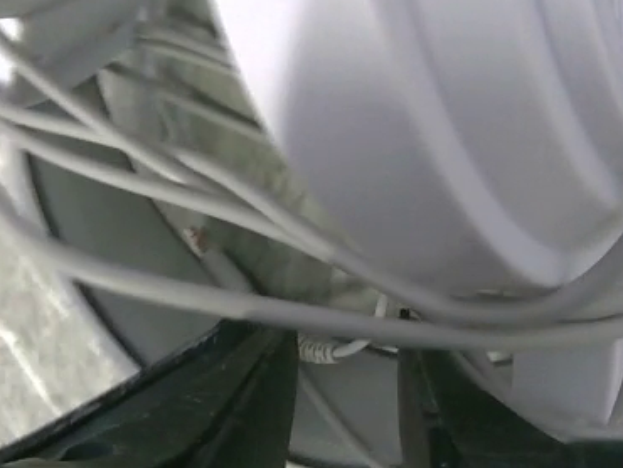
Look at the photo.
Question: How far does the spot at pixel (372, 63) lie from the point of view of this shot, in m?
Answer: Approximately 0.062 meters.

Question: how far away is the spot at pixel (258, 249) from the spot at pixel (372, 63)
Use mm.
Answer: Best guess: 165 millimeters.

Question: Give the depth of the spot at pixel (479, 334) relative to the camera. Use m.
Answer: 0.095 meters from the camera.

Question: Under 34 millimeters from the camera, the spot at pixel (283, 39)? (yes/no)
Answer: No.

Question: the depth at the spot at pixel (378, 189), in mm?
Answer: That's 72 millimeters.

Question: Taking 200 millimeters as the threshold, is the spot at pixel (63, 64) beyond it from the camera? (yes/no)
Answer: No.

